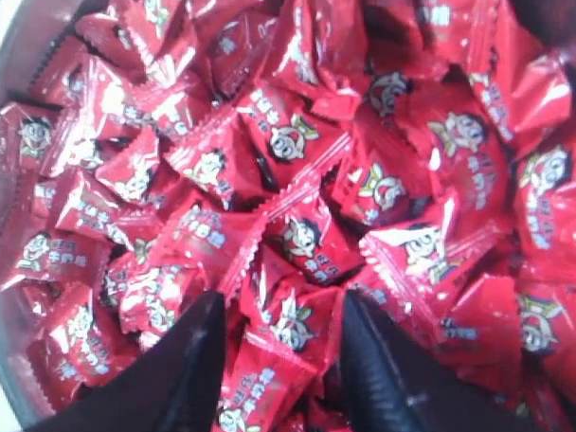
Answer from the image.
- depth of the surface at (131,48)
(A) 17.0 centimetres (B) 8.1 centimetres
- (A)
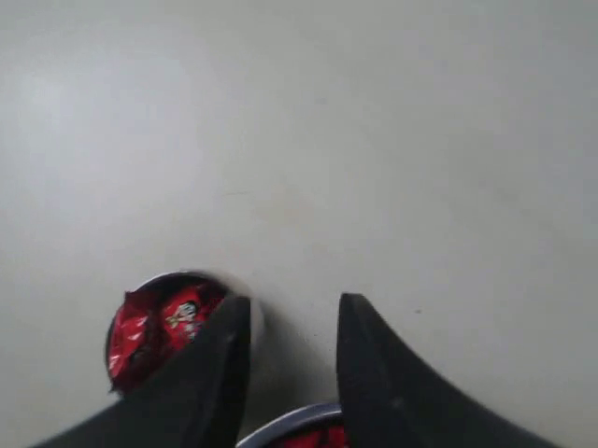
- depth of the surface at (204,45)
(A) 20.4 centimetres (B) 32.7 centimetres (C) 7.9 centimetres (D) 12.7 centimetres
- (B)
